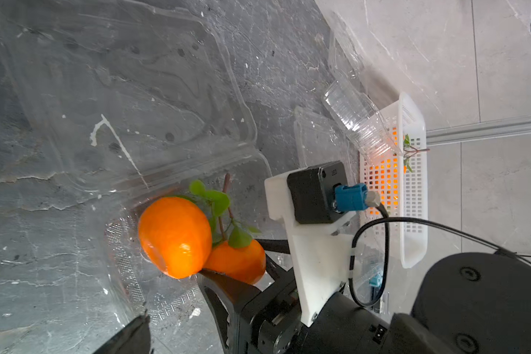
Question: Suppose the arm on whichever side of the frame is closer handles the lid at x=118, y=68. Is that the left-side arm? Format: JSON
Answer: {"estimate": "yes"}

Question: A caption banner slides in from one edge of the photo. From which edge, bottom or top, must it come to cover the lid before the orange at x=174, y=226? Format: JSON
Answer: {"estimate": "top"}

